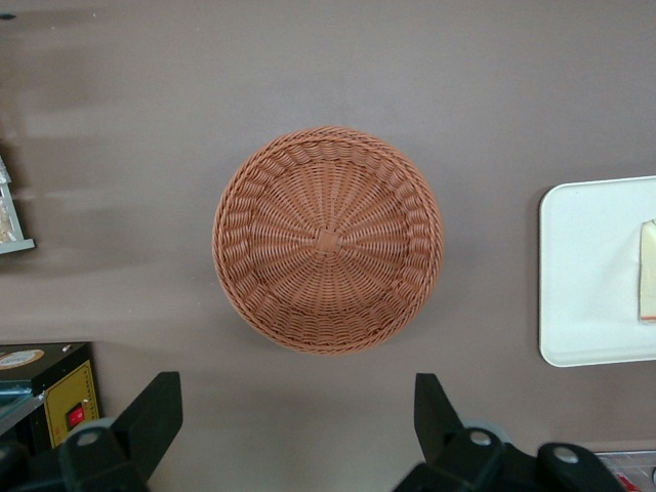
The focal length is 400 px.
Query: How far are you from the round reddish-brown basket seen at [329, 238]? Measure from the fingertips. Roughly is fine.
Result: 39 cm.
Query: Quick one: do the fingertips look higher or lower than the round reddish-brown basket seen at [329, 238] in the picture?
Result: Lower.
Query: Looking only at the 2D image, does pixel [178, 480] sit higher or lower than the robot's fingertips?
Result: Lower.
